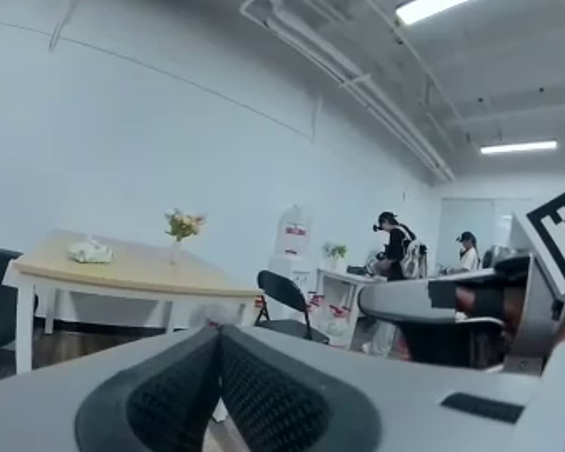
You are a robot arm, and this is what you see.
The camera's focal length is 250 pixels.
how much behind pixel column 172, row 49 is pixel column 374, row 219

7.1 feet.

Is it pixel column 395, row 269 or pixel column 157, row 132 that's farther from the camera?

Pixel column 395, row 269.

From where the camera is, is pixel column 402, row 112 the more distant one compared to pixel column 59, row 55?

Yes.

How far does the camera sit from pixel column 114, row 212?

4.9 feet.

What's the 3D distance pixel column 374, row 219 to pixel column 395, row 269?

4.5 feet.

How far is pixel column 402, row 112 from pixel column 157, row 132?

9.7 feet.

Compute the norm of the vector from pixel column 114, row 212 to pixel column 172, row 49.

4.7 feet.

